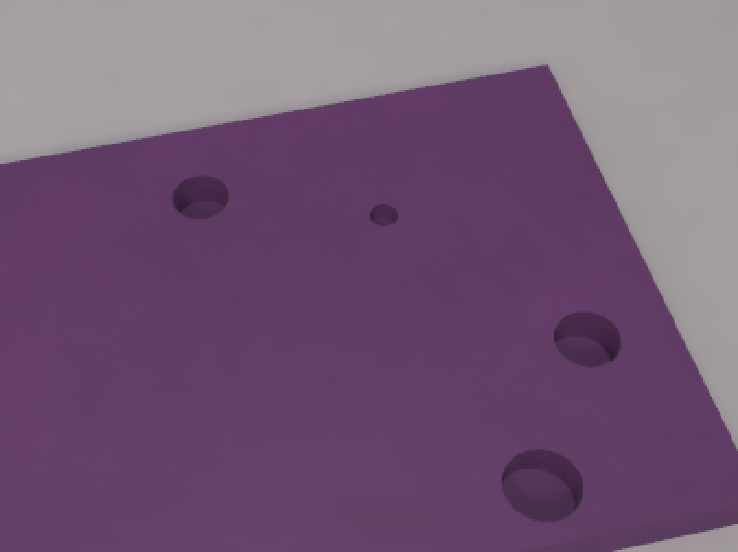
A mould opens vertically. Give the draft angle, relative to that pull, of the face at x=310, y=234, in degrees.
About 90 deg

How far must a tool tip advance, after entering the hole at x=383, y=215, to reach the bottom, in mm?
About 5 mm

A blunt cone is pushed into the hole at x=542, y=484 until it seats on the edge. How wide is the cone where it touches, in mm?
About 18 mm

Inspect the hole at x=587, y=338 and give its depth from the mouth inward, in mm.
About 11 mm

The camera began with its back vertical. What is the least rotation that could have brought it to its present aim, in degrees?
About 53 deg

